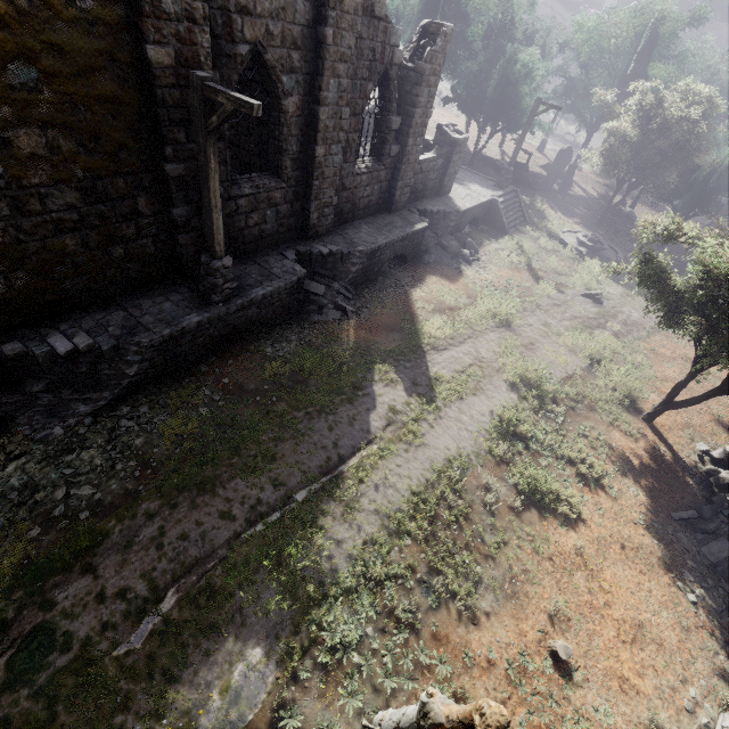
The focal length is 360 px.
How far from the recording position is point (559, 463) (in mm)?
9844

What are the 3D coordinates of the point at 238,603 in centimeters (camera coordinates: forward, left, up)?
(597, 206, -391)

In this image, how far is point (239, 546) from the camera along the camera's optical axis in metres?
6.62

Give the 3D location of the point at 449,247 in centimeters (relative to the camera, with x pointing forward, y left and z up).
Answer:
(1784, -415, 572)

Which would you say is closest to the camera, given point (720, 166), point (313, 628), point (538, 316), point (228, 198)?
point (313, 628)

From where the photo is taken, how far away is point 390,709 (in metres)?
5.11

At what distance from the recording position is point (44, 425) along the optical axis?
24.5 feet

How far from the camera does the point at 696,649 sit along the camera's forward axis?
7125mm

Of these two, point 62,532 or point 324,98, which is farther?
point 324,98

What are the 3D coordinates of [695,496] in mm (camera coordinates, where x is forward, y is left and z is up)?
(10109, -9177, -3649)

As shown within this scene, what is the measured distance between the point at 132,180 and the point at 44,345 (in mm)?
3922

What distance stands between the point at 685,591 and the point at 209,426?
36.3ft

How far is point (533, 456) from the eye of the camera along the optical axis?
32.3 ft

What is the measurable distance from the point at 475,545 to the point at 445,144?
1817cm

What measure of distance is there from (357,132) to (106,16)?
7.74 meters

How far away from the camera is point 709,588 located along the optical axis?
812 centimetres

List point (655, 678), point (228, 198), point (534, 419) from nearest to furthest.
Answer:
point (655, 678), point (228, 198), point (534, 419)

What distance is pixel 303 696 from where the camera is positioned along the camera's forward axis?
17.6ft

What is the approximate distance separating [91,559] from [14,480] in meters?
2.29

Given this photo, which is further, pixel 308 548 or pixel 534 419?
pixel 534 419

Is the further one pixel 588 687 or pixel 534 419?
pixel 534 419

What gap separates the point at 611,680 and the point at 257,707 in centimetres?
601

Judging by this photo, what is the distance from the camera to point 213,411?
8594 millimetres
